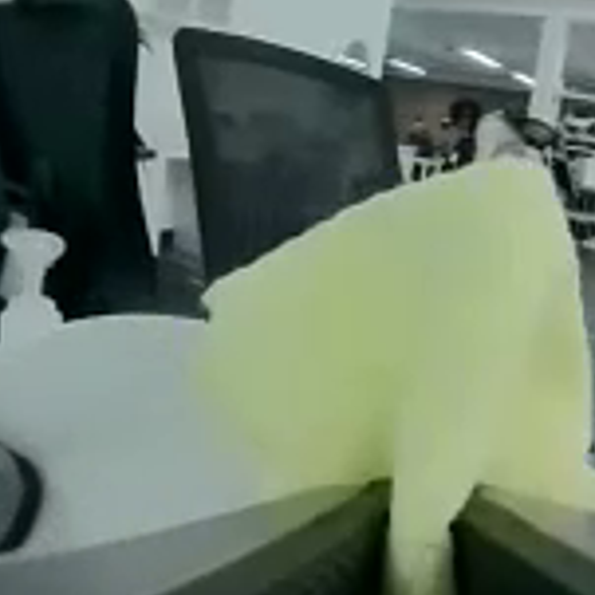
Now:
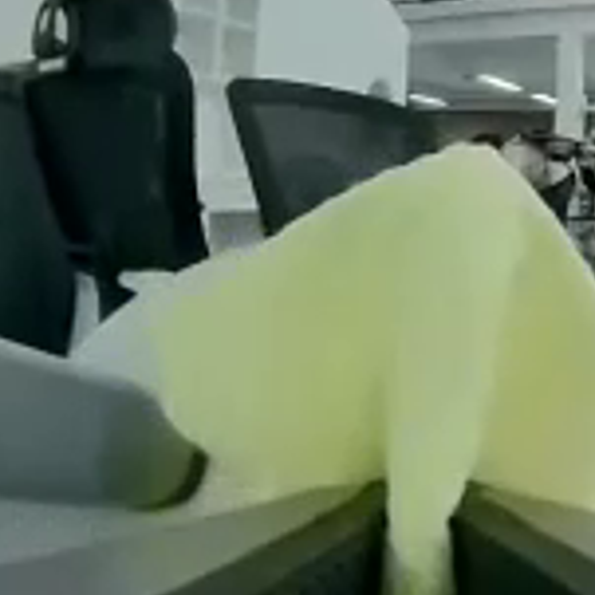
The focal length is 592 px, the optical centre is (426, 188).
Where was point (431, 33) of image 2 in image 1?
[416, 0]
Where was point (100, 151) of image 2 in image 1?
[44, 89]
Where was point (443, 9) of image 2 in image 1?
out of view
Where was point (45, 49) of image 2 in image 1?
out of view
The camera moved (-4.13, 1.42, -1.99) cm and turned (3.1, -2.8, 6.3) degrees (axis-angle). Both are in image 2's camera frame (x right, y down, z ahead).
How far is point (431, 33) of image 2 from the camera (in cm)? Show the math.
Same point in image 1: (416, 0)
Lens distortion: small
Without the rotation = (416, 0) rotated by (-3.1, 2.8, -6.3) degrees = (426, 35)
Parallax in x = 426 - 431 = -5 px, too small to triangulate
Depth ≈ 611.4 cm
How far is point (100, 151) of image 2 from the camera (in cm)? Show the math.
Same point in image 1: (44, 89)
Lens distortion: too large to triangulate
Depth ≈ 87.4 cm
